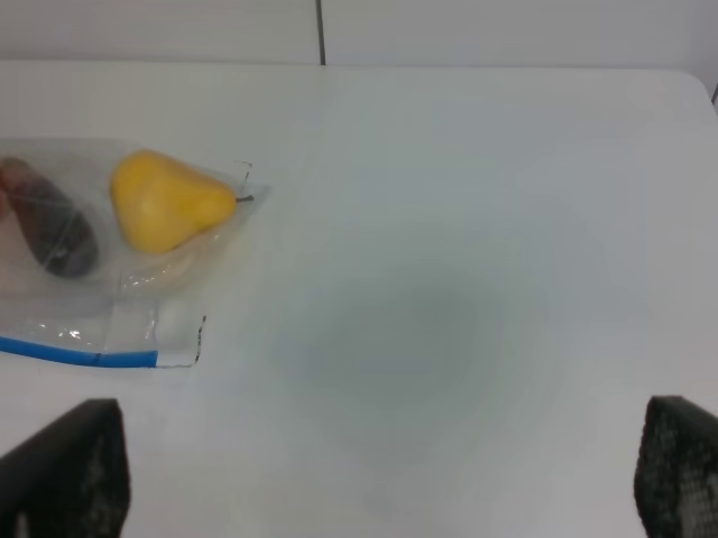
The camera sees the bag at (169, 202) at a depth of 49.7 cm.
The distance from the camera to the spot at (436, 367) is 44.4 cm.
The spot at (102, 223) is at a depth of 54.7 cm.
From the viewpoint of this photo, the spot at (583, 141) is 59.7 cm away.
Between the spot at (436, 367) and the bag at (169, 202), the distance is 22.7 cm.
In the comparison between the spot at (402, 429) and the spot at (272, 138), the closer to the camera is the spot at (402, 429).
